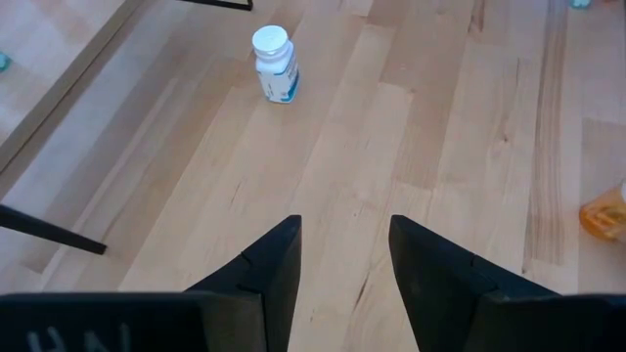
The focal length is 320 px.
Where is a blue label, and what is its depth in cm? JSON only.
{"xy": [275, 66], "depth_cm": 35.4}
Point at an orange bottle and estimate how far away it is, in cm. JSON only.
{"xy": [606, 209], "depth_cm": 28.3}
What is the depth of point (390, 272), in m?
0.310
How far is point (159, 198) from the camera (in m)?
0.371
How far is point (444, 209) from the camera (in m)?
0.330
